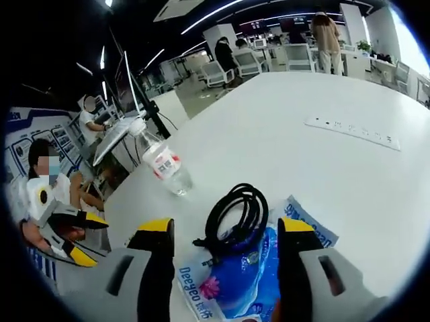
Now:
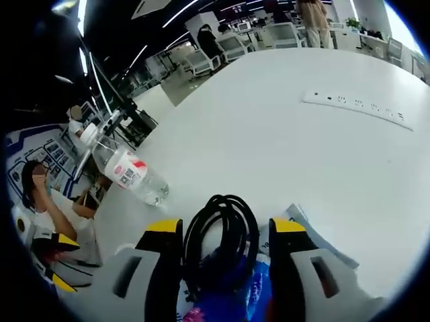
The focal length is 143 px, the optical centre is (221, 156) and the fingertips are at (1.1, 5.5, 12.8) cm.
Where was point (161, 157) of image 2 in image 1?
[185, 156]
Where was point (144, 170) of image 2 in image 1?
[178, 164]
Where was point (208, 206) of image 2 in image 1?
[230, 194]
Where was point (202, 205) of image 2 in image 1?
[224, 194]
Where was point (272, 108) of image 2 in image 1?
[279, 127]
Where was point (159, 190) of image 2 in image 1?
[185, 182]
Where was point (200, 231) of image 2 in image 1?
[219, 215]
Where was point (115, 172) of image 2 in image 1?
[156, 161]
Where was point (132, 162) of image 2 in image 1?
[171, 155]
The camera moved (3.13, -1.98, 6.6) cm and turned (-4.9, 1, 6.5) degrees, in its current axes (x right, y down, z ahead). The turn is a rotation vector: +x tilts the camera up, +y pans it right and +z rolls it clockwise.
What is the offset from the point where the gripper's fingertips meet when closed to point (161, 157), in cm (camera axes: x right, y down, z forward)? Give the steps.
Same point in image 1: (185, 156)
Lens distortion: too large to triangulate
Estimated depth ≈ 32.2 cm
Right of the camera ≈ -14.5 cm
Down from the camera ≈ 0.2 cm
From the fingertips = (right, down, depth) - fingertips = (-14.5, 0.2, 32.2) - (1.1, 5.5, 12.8) = (-15.6, -5.3, 19.4) cm
If I closed now, would that point be between the fingertips? no
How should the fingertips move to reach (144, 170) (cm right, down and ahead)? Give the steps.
Same point in image 1: (178, 164)
Lens distortion: too large to triangulate
Estimated depth ≈ 18.9 cm
Right of the camera ≈ -11.5 cm
Down from the camera ≈ 2.1 cm
From the fingertips = (right, down, depth) - fingertips = (-11.5, 2.1, 18.9) - (1.1, 5.5, 12.8) = (-12.6, -3.4, 6.1) cm
If I closed now, would that point be between the fingertips? no
